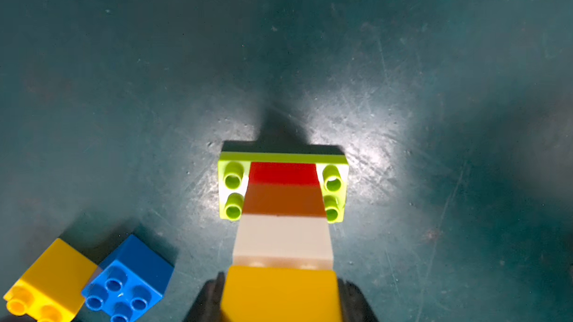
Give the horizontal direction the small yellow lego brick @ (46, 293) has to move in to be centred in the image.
Right

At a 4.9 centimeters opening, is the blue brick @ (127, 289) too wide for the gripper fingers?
No

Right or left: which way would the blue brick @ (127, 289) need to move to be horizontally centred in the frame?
Right

